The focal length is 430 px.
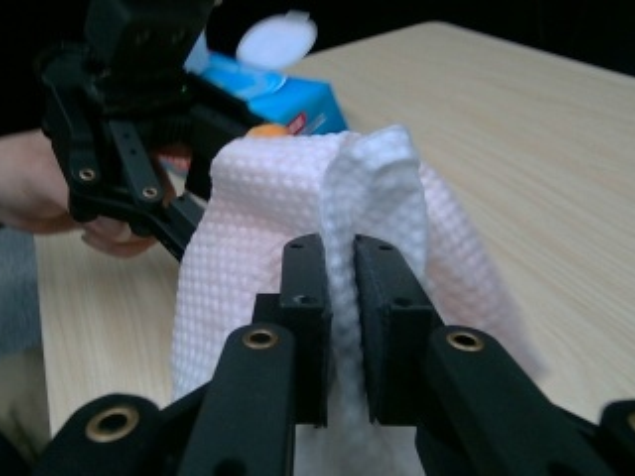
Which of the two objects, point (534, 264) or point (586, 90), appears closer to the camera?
point (534, 264)

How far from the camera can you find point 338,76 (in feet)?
1.780

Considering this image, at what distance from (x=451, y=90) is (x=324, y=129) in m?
0.209

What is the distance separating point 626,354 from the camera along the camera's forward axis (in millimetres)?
231

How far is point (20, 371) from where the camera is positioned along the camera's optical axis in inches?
13.03

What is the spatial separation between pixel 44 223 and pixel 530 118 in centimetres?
42.1

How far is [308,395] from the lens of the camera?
0.074 m

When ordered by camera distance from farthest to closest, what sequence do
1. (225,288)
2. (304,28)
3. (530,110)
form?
(530,110) → (304,28) → (225,288)

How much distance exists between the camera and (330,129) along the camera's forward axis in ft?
1.169

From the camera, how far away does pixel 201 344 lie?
0.117 metres

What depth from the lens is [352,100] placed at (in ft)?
1.597

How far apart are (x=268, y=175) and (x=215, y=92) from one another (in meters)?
0.140

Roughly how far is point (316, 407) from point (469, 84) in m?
0.495

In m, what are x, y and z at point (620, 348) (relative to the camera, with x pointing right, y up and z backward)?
(0.158, -0.058, -0.234)

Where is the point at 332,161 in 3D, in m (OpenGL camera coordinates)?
(0.003, 0.017, -0.098)

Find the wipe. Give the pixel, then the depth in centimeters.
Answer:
(290,199), 9.8 centimeters

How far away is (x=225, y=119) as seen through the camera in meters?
0.215

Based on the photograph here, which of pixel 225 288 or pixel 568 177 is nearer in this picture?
pixel 225 288
